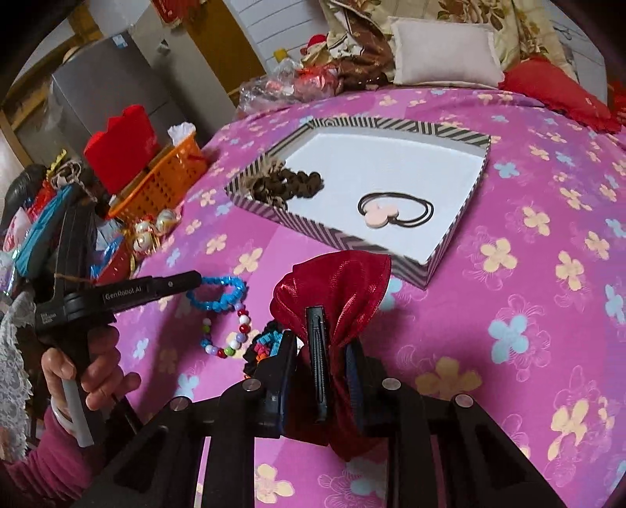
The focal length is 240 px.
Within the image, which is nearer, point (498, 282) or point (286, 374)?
point (286, 374)

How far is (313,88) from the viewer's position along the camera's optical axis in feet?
2.233

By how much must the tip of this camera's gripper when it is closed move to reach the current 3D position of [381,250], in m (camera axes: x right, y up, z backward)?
(0.049, 0.057, -0.047)

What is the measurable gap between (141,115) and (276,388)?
0.695 meters

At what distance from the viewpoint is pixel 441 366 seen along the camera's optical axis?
0.476 feet

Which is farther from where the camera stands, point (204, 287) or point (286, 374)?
point (204, 287)

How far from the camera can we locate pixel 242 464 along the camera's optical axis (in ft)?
0.144

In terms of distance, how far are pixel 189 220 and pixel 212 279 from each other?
0.769 ft

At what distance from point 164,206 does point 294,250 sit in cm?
45.5

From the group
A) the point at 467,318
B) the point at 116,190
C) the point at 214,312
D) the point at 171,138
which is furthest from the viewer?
the point at 171,138

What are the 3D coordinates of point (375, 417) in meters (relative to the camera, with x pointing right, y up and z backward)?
(0.019, -0.043, -0.064)

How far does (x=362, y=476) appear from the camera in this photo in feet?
0.395

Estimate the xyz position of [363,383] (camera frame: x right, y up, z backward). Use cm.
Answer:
(1.7, -3.6, -7.6)

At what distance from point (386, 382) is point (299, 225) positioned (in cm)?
20.7

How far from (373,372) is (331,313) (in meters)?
0.036

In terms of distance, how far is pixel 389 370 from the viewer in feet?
0.521

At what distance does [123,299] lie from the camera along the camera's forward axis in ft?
0.461

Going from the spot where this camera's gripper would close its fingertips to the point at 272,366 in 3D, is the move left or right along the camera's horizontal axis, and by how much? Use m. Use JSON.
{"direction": "left", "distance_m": 0.018}

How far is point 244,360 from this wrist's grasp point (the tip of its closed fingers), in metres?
0.112

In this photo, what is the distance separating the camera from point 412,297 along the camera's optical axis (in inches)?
7.21

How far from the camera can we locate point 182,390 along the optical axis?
0.213m

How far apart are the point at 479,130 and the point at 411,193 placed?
0.224m

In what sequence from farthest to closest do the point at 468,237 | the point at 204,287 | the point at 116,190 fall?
the point at 116,190 → the point at 204,287 → the point at 468,237

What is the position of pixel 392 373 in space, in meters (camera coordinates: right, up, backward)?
(0.055, -0.068, -0.157)

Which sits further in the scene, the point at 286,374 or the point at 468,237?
the point at 468,237

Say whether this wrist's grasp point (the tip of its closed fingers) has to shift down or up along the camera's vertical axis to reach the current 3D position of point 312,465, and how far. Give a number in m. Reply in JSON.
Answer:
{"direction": "down", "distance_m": 0.100}

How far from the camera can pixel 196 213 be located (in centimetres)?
43.3
